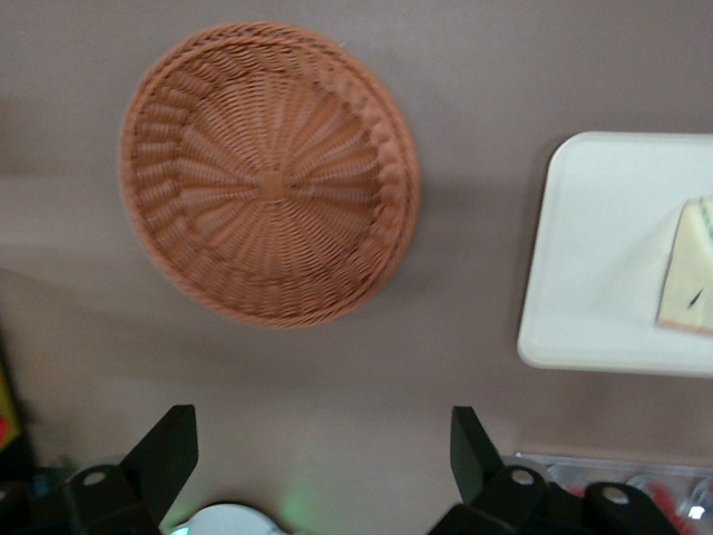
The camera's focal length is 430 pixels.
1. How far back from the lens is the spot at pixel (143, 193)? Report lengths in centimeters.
43.8 centimeters.
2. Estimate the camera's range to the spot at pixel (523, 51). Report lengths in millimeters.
403 millimeters.
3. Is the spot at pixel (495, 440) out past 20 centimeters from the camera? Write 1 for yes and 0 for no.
1
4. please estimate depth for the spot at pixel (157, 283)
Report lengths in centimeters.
52.4 centimeters.
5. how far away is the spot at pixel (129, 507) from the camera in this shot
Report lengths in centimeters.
8.8 centimeters.
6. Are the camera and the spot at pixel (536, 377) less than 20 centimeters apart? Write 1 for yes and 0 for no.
0
